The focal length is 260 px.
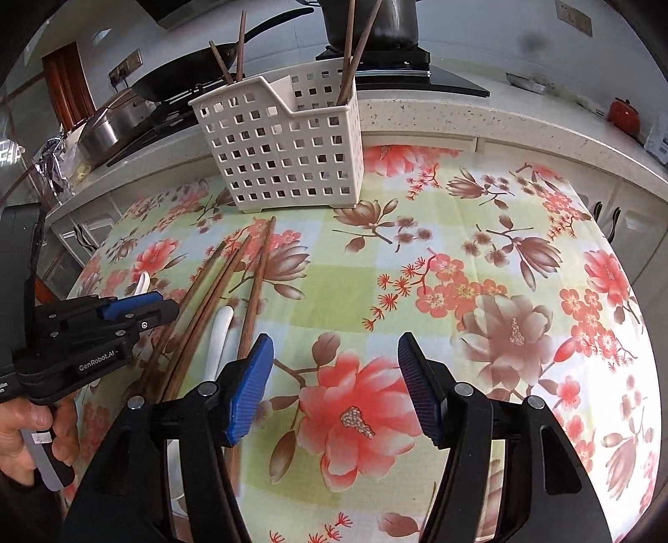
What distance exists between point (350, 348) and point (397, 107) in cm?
24.0

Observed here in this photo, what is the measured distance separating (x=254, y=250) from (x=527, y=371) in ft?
0.82

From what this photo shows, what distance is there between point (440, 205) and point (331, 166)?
4.60 inches

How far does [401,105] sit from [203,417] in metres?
0.29

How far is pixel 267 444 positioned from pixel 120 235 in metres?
0.44

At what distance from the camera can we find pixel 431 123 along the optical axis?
0.756ft

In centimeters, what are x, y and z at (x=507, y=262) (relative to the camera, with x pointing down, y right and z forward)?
(-1.2, 14.6, 18.4)

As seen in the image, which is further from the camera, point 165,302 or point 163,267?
point 163,267

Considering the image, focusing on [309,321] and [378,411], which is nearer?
[378,411]

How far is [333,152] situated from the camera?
8.14 inches

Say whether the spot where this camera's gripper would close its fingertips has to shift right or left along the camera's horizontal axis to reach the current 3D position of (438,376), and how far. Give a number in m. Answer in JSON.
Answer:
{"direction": "right", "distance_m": 0.036}

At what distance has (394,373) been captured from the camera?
146 mm

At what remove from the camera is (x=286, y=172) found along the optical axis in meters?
0.23

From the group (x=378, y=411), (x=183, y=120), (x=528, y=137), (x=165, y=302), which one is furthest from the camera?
(x=183, y=120)

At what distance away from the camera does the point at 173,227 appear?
0.30 meters

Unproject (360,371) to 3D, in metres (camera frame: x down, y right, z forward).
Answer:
(0.059, 0.015, 0.151)

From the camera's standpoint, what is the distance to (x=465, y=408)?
65mm

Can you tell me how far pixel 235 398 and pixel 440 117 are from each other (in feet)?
0.97

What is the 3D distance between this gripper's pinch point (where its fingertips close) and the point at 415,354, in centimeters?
4.4

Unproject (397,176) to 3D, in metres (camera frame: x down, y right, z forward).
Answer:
(-0.121, 0.074, 0.289)

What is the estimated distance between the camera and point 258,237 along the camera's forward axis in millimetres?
251

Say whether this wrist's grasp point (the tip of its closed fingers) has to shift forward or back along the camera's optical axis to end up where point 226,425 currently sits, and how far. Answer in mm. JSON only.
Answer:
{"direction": "back", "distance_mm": 65}

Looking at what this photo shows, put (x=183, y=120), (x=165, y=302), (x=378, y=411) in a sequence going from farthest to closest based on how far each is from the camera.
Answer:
(x=183, y=120) → (x=165, y=302) → (x=378, y=411)

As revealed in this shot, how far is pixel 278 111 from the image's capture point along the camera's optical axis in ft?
0.59

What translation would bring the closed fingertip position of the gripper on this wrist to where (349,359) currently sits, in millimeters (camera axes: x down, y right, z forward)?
(16, 8, 28)

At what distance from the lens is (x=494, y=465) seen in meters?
0.10

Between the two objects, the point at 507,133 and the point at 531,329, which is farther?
the point at 507,133
